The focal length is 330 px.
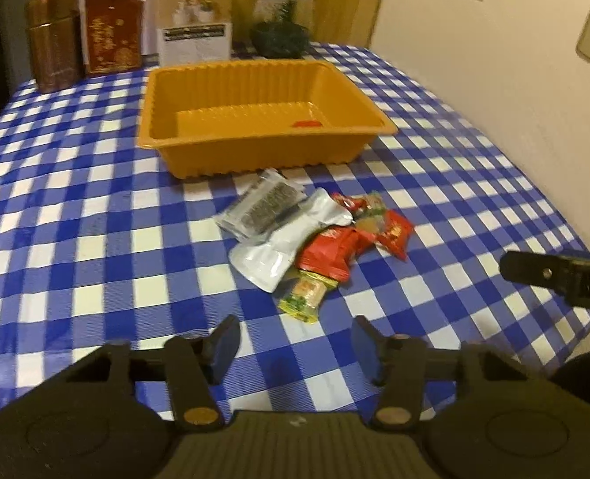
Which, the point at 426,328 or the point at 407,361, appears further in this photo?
the point at 426,328

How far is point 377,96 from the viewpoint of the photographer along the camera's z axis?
55.1cm

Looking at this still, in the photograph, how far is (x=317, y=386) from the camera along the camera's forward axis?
21.4cm

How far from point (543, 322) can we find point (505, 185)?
0.243m

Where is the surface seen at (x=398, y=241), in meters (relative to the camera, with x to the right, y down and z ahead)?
(0.096, 0.002, 0.296)

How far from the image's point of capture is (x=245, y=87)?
44.0cm

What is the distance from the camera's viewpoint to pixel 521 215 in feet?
1.267

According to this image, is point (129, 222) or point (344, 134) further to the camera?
point (344, 134)

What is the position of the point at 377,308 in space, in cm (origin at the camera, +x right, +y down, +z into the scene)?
(6.8, 5.7, 26.2)

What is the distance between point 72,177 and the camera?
312 millimetres

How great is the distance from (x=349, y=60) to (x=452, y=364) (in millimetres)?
741

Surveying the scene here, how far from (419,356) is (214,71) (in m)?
0.450

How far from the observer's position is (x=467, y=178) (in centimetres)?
41.9

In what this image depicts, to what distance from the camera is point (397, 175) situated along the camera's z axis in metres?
0.392

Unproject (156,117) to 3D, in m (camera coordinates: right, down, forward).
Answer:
(-0.155, -0.137, 0.327)

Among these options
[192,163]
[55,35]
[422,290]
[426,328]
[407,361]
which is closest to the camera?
[407,361]

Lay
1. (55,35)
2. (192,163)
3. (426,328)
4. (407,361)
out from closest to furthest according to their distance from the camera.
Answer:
(407,361) → (426,328) → (192,163) → (55,35)

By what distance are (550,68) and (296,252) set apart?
51.0 centimetres

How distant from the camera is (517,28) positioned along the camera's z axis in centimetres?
38.3

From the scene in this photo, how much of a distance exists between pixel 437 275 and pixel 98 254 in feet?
1.029

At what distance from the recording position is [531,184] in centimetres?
45.1

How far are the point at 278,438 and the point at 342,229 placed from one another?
9.47 inches

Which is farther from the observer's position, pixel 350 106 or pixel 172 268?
pixel 350 106
